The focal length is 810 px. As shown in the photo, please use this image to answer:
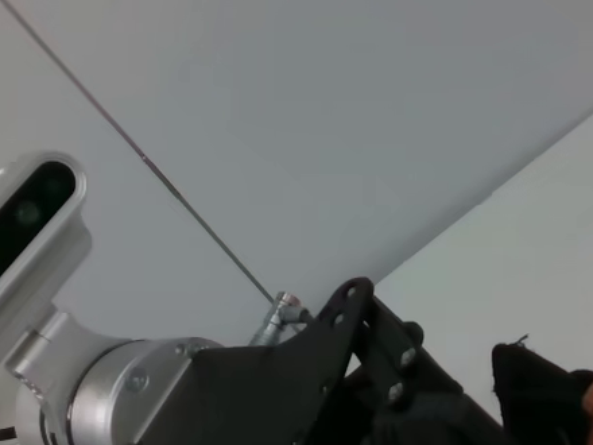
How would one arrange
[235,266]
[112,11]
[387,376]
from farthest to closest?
1. [235,266]
2. [112,11]
3. [387,376]

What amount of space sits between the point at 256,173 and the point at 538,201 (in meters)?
0.232

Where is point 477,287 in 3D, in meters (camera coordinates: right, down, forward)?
(0.139, 0.050, 0.626)

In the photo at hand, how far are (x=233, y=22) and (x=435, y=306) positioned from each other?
0.881 feet

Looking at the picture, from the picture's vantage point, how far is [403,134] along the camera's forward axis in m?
0.679

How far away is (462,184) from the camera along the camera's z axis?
2.334ft

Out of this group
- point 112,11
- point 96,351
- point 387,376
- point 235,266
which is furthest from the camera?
point 235,266

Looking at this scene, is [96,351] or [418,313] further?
[418,313]

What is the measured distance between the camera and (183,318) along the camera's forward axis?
0.692 m

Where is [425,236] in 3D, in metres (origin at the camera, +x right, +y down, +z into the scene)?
(0.114, 0.013, 0.721)

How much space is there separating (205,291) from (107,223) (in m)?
0.101

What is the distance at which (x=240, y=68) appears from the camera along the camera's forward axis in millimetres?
624

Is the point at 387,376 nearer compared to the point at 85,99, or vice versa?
the point at 387,376

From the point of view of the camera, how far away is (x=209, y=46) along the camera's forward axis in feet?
2.009

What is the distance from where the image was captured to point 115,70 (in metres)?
0.603

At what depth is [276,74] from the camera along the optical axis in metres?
0.633

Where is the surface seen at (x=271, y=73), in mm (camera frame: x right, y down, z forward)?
(-19, -116, 632)

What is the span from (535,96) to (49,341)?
523 millimetres

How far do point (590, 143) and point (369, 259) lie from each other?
212 mm

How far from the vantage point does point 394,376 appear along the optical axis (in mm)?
167

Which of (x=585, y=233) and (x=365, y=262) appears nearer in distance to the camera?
(x=585, y=233)

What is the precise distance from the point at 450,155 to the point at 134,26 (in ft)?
0.934

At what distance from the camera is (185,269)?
2.214ft
